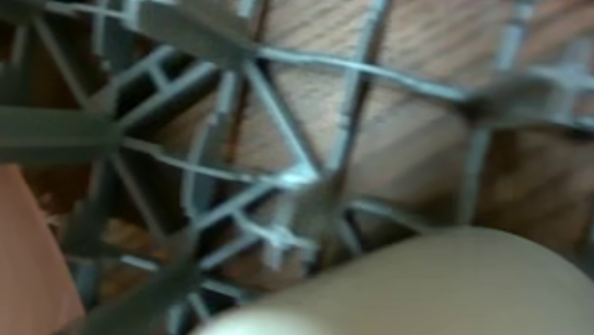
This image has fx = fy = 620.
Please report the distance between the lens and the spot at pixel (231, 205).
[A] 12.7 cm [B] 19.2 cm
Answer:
[B]
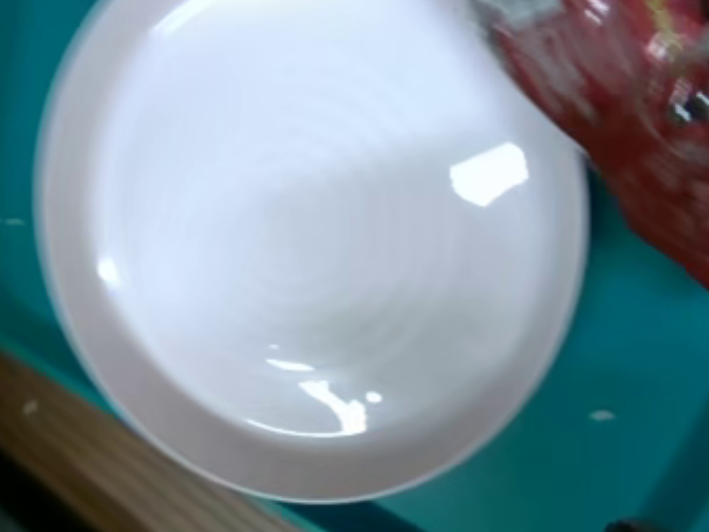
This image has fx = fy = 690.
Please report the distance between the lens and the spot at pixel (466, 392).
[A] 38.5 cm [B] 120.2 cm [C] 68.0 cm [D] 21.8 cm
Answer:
[D]
